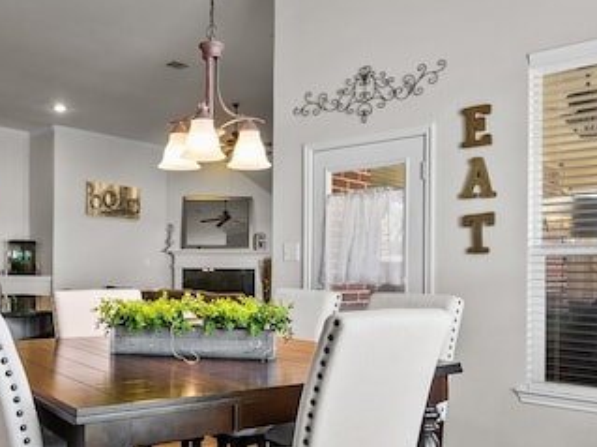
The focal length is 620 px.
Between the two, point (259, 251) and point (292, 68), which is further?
point (259, 251)

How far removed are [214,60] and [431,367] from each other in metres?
1.49

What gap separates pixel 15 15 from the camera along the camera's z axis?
5.33 metres

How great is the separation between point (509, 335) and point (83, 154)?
7.58 m

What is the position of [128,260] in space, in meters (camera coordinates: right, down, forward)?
(-2.80, 0.62, 9.83)

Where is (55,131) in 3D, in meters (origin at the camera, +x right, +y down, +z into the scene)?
(-3.63, -1.36, 8.95)

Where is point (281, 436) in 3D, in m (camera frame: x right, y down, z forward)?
(-0.07, 0.86, 2.45)

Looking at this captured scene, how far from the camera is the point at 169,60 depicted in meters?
6.61

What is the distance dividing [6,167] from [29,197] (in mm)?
557

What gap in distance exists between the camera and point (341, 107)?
4048mm

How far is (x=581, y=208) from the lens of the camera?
325cm

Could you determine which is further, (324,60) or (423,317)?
(324,60)

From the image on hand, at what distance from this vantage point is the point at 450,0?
367 centimetres

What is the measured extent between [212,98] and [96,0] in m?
3.31

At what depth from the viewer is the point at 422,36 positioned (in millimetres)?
3753

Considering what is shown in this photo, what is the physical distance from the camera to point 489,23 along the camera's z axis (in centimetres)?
353

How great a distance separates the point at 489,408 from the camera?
11.1ft

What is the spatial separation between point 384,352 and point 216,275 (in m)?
9.05

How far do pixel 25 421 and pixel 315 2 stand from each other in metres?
3.53

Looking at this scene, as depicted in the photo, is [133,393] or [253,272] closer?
[133,393]

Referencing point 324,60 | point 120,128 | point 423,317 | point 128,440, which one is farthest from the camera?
point 120,128

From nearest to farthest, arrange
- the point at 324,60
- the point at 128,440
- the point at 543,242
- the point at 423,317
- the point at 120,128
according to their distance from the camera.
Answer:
the point at 128,440
the point at 423,317
the point at 543,242
the point at 324,60
the point at 120,128

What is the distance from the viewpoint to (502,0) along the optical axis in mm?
3497
